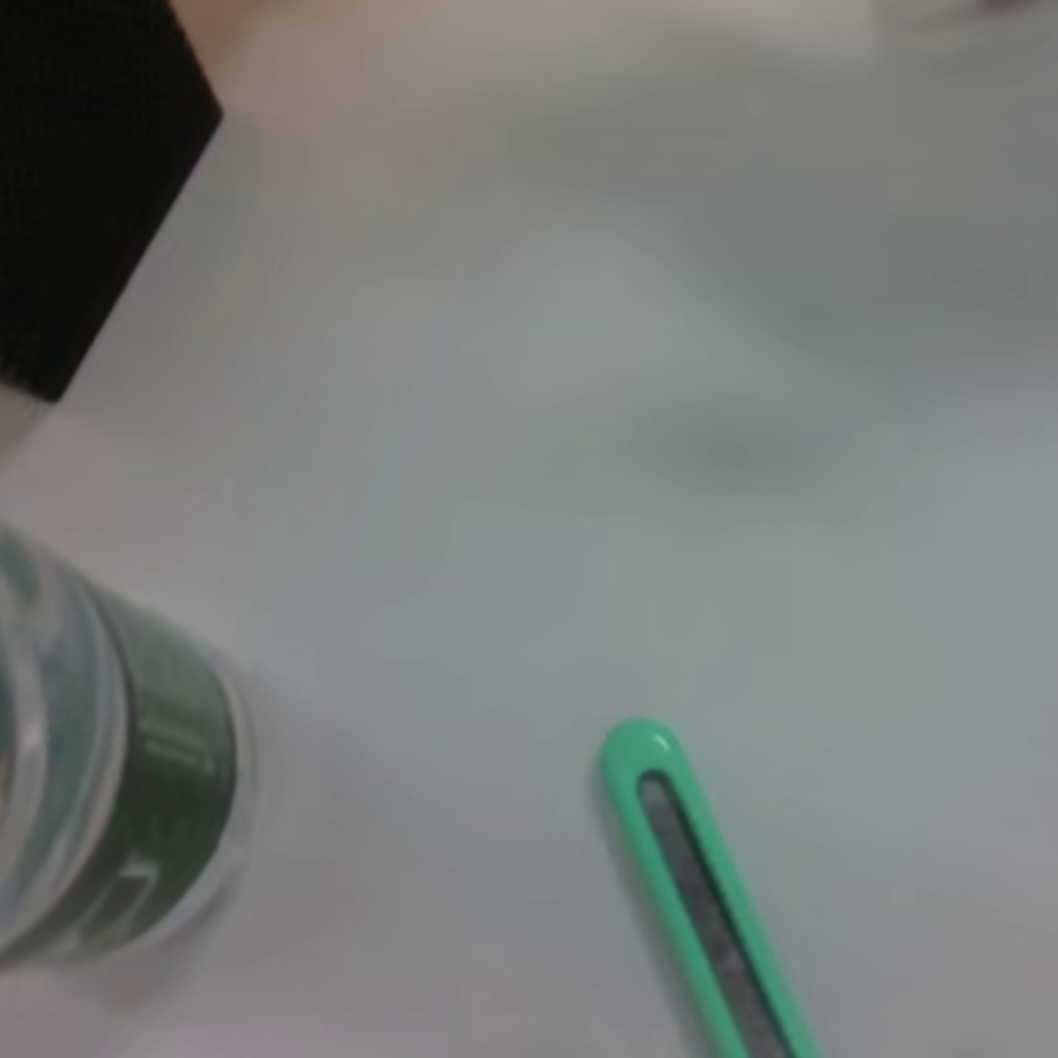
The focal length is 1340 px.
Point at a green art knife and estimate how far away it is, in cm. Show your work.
Position in the image: (704, 904)
Opposite edges: (658, 917), (741, 880)
Apparent size = √((741 - 658)² + (917 - 880)²) = 91 px
Real size ≈ 1.6 cm
Depth = focal length · real size / apparent size = 1340 · 1.6 / 91 = 23.6 cm
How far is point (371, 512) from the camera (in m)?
0.26
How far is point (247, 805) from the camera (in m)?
0.23
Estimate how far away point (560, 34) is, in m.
0.28
